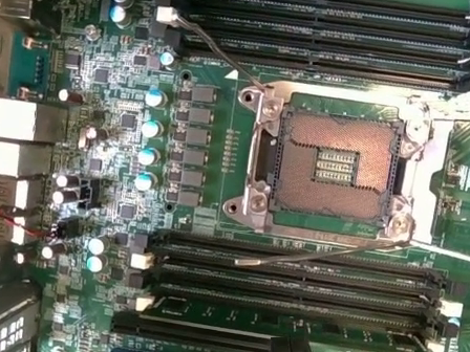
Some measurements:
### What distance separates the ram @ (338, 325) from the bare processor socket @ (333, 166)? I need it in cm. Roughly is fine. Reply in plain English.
Straight-line distance, the ram @ (338, 325) to the bare processor socket @ (333, 166): 8 cm.

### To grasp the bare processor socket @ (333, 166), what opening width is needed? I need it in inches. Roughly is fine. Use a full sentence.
A gripper closing on the bare processor socket @ (333, 166) needs an opening of about 2 in.

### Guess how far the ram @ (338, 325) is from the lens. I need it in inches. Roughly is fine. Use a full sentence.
The estimated depth of the ram @ (338, 325) from the camera is 8 in.

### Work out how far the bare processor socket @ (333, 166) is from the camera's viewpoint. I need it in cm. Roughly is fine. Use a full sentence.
In camera coordinates, the bare processor socket @ (333, 166) has a depth of 21 cm.

